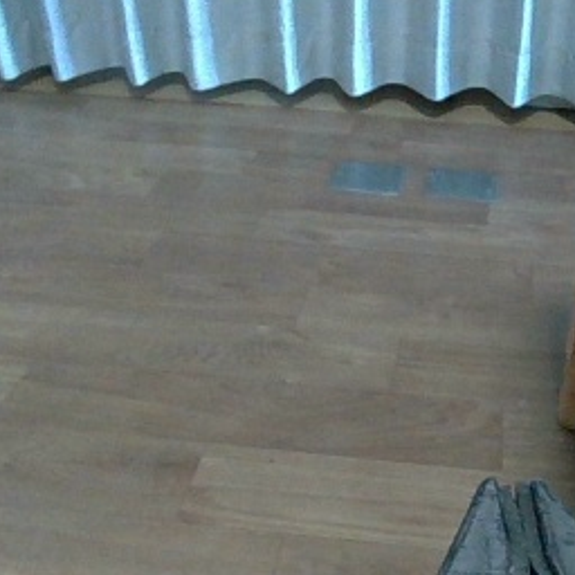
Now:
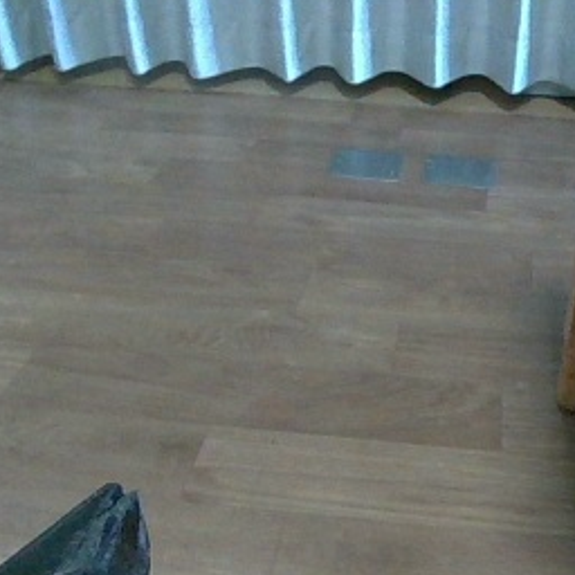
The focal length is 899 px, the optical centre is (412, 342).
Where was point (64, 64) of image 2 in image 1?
[62, 74]
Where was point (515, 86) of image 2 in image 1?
[516, 100]
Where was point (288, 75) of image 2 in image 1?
[288, 86]
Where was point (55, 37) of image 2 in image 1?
[53, 47]
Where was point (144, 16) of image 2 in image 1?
[144, 27]
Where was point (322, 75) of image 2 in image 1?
[322, 87]
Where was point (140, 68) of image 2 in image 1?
[139, 79]
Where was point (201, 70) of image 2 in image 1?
[200, 82]
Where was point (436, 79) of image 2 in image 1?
[438, 92]
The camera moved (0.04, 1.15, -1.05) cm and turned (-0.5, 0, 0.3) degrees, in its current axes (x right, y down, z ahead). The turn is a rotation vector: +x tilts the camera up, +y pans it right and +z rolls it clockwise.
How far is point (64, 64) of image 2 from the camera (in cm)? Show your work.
Same point in image 1: (62, 74)
Lens distortion: small
With the camera's turn undone = (62, 74) rotated by (0.5, 0, -0.3) degrees = (60, 67)
Disparity in x = 60 - 64 = -4 px, too small to triangulate
Depth ≈ 188.0 cm
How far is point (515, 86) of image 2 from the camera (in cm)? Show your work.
Same point in image 1: (516, 100)
Lens distortion: small
With the camera's turn undone = (516, 100) rotated by (0.5, 0, -0.3) degrees = (515, 91)
Disparity in y = 91 - 86 = 5 px, too small to triangulate
Depth ≈ 187.4 cm
